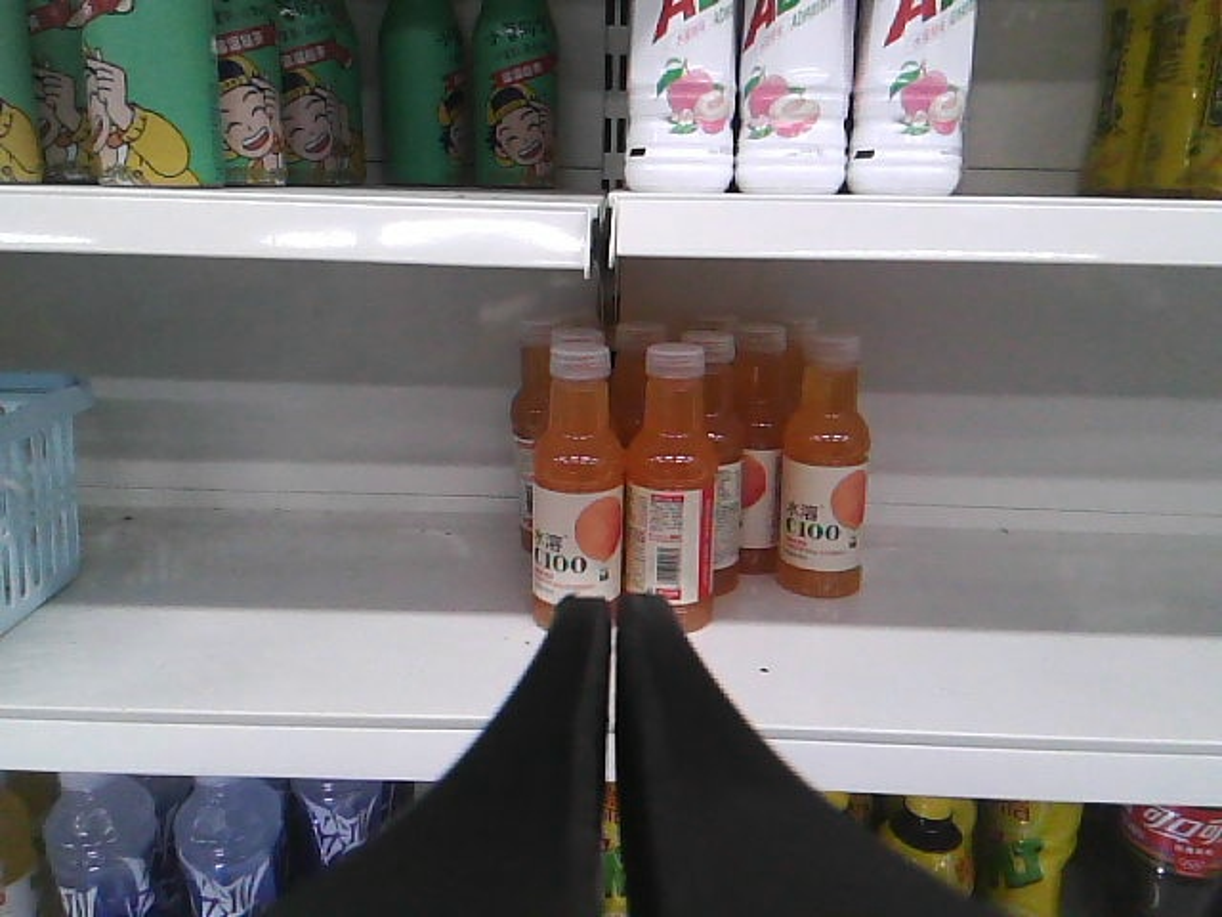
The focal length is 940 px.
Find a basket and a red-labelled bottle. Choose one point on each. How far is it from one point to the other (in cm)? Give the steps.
Basket: pixel (41, 526), depth ≈ 65.7 cm
Red-labelled bottle: pixel (722, 425), depth ≈ 68.0 cm
Difference across the image ≈ 47.8 cm
Depth difference = 68.0 - 65.7 = 2.3 cm
Distance = √(difference across the image² + depth difference²) = √(47.8² + 2.3²) = 47.9 cm
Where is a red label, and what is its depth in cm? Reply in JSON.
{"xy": [1180, 835], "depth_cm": 69.7}
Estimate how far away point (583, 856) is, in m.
0.065
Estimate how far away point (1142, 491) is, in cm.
85.0
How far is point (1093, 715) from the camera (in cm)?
56.4
